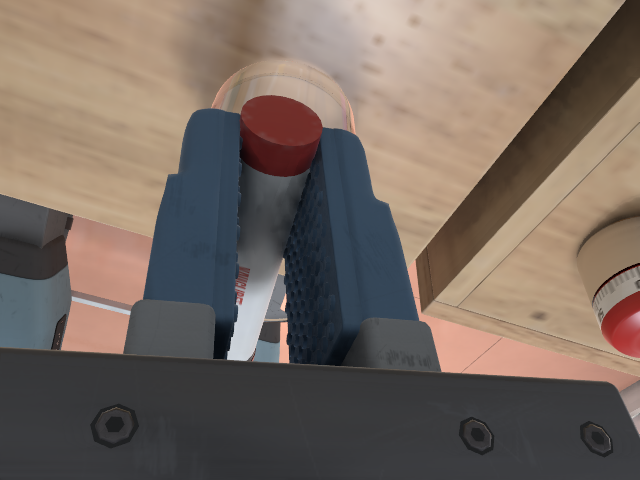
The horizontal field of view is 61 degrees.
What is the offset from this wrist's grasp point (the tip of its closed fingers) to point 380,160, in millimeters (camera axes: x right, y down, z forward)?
(45, -28, 157)

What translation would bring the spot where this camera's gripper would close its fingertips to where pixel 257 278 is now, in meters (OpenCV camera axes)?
(-0.003, 0.023, 0.008)

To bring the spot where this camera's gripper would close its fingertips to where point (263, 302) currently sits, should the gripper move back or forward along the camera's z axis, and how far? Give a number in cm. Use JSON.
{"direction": "forward", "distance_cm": 1.9}

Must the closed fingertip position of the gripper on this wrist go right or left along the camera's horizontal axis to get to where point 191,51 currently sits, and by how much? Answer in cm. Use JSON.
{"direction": "left", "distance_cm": 4.5}

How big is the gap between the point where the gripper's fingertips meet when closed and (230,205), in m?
0.04

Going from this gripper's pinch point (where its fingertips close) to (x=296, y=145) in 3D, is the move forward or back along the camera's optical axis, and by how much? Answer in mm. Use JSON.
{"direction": "back", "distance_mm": 22}

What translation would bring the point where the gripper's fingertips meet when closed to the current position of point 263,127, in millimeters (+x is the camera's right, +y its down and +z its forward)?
(2, -9, -21)

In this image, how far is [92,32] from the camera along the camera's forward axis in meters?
0.24

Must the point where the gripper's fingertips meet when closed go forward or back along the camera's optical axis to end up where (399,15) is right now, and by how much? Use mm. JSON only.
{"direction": "forward", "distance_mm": 102}

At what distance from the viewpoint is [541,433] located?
7.1 cm

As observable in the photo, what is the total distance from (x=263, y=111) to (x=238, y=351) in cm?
7.8

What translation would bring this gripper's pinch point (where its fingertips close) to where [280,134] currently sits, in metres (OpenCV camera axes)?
(0.005, -0.008, -0.021)

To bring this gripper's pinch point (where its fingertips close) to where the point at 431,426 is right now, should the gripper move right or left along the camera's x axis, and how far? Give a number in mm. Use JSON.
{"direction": "right", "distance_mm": 27}

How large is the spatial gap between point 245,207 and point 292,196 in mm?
11

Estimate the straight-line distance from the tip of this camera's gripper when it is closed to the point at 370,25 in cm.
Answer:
13.6

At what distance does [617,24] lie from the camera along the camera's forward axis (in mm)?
273

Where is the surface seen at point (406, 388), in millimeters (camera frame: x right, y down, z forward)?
(11, 19, 71)

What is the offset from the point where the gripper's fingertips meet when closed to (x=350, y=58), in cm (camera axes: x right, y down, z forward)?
(2.7, -6.8, 11.6)

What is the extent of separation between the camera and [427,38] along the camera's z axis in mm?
238
